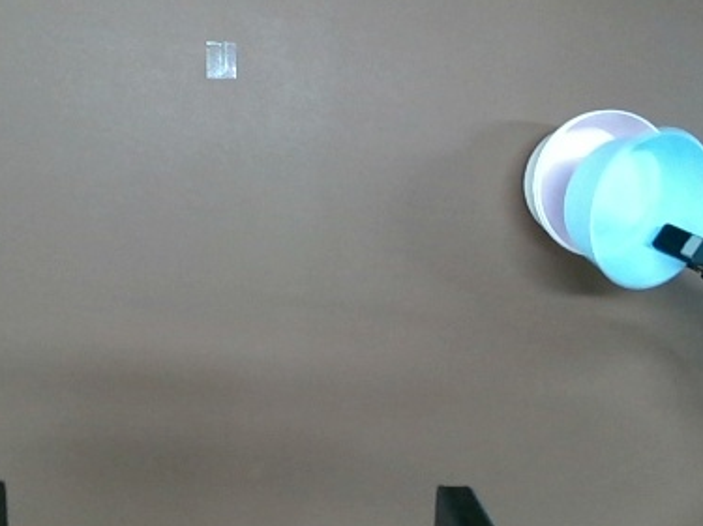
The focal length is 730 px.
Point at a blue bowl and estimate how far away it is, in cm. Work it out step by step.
Pixel: (642, 184)
Edges: (591, 259), (699, 143)
Span in pixels = sqrt((699 - 591)^2 + (259 - 143)^2) = 158 px
Physical span ≈ 11.5 cm
Distance = focal length * physical span / span in pixels = 730 * 11.5 / 158 = 53.1 cm
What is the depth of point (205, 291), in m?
0.61
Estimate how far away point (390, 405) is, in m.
0.63
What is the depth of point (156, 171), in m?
0.60
